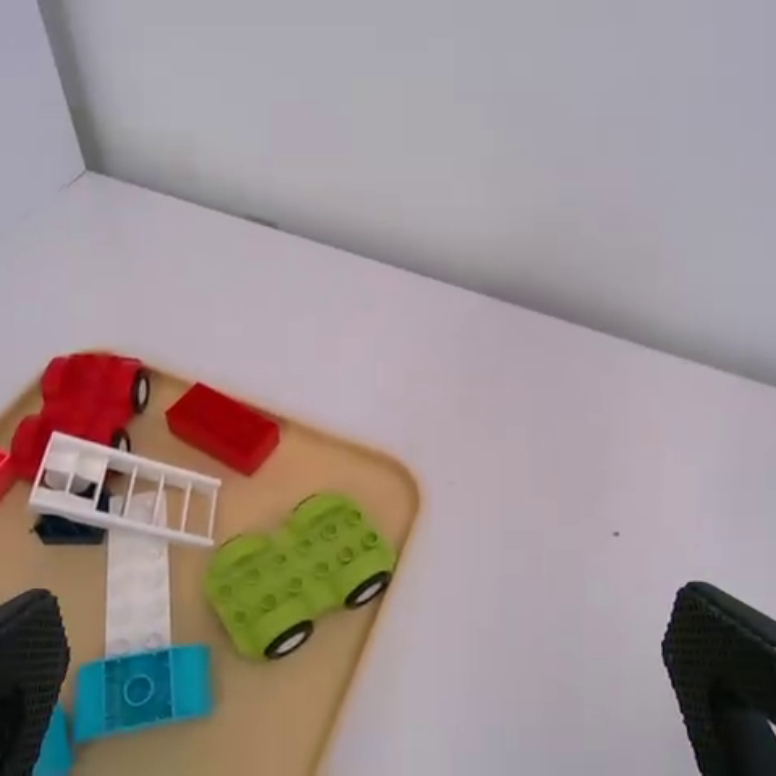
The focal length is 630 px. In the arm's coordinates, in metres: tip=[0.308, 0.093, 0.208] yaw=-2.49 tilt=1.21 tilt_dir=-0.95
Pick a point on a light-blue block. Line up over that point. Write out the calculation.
Light-blue block: pixel (177, 686)
Going straight down, the gripper lands: below the picture
Error right in the picture ≈ -0.072 m
Error up in the picture ≈ 0.061 m
Picture right, in the arm's axes = (cos(yaw), sin(yaw)) = (cos(-2.49), sin(-2.49)) = (-0.795, -0.606)
Picture up, in the arm's axes = (-sin(yaw), cos(yaw)) = (0.606, -0.795)
Move = error right · picture right + error up · picture up = -0.072 · (-0.795, -0.606) + 0.061 · (0.606, -0.795) = (0.094, -0.005) m
New position = tip + move = (0.308, 0.093) + (0.094, -0.005) = (0.402, 0.088) m
Length of the move = √(0.094² + (-0.005)²) = 0.094 m
Lined up before moving (within 0.02 m)? 0.094 ≥ 0.02, so no
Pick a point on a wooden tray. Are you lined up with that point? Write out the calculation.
Wooden tray: pixel (304, 692)
Going straight down, the gripper lands: below the picture
Error right in the picture ≈ -0.013 m
Error up in the picture ≈ 0.068 m
Picture right, in the arm's axes = (cos(yaw), sin(yaw)) = (cos(-2.49), sin(-2.49)) = (-0.795, -0.606)
Picture up, in the arm's axes = (-sin(yaw), cos(yaw)) = (0.606, -0.795)
Move = error right · picture right + error up · picture up = -0.013 · (-0.795, -0.606) + 0.068 · (0.606, -0.795) = (0.052, -0.046) m
New position = tip + move = (0.308, 0.093) + (0.052, -0.046) = (0.360, 0.047) m
Length of the move = √(0.052² + (-0.046)²) = 0.069 m
Lined up (within 0.02 m)? 0.069 ≥ 0.02, so no
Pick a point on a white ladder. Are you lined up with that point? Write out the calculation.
White ladder: pixel (193, 511)
Going straight down, the gripper lands: below the picture
Error right in the picture ≈ -0.084 m
Error up in the picture ≈ 0.162 m
Picture right, in the arm's axes = (cos(yaw), sin(yaw)) = (cos(-2.49), sin(-2.49)) = (-0.795, -0.606)
Picture up, in the arm's axes = (-sin(yaw), cos(yaw)) = (0.606, -0.795)
Move = error right · picture right + error up · picture up = -0.084 · (-0.795, -0.606) + 0.162 · (0.606, -0.795) = (0.165, -0.078) m
New position = tip + move = (0.308, 0.093) + (0.165, -0.078) = (0.473, 0.015) m
Length of the move = √(0.165² + (-0.078)²) = 0.183 m
Lined up (within 0.02 m)? 0.183 ≥ 0.02, so no
